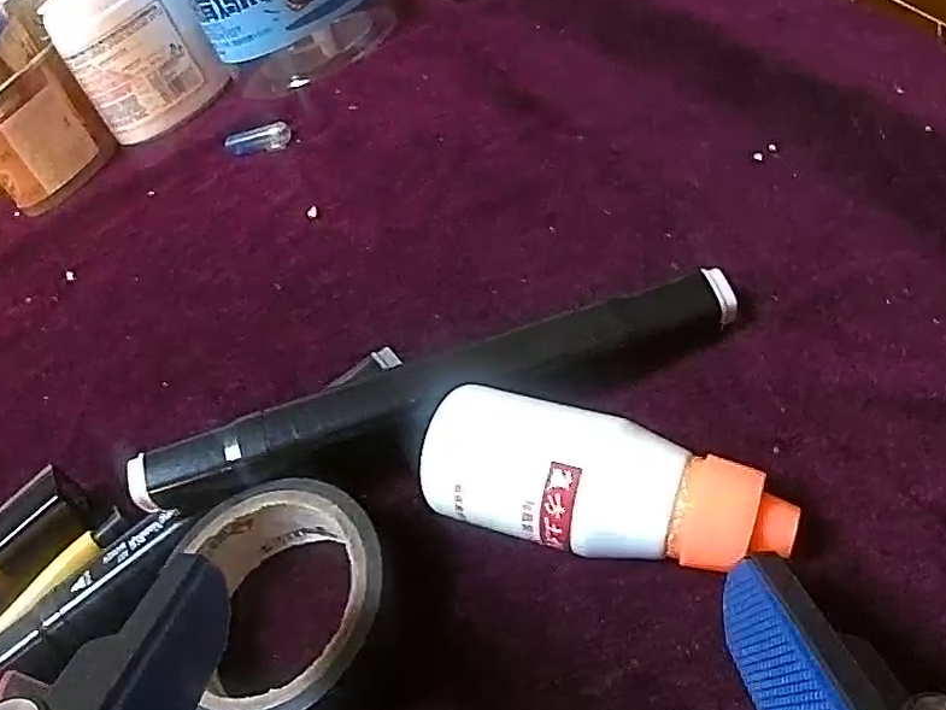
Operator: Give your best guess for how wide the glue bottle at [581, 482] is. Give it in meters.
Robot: 0.025 meters
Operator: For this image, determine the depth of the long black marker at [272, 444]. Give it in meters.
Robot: 0.155 meters
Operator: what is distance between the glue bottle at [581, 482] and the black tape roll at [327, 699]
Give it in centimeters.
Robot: 6.0 centimeters
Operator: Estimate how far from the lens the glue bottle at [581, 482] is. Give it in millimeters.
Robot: 125 millimeters
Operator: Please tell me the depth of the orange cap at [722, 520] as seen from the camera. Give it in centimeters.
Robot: 11.8 centimeters
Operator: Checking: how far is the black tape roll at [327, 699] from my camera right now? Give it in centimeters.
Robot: 12.2 centimeters
